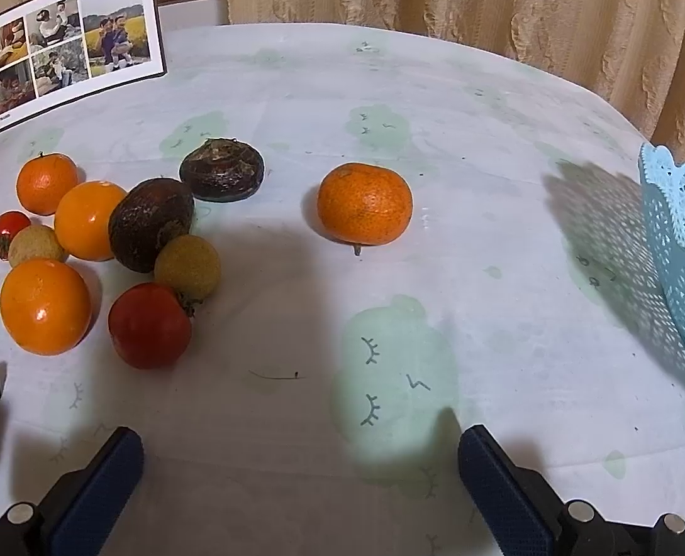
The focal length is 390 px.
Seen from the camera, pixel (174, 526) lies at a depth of 3.4 in.
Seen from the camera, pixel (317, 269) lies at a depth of 6.2 in.
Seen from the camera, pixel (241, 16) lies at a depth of 21.6 in.
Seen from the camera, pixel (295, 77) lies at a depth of 12.5 in.
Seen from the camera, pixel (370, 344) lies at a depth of 5.3 in.
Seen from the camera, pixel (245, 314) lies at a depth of 5.5 in.
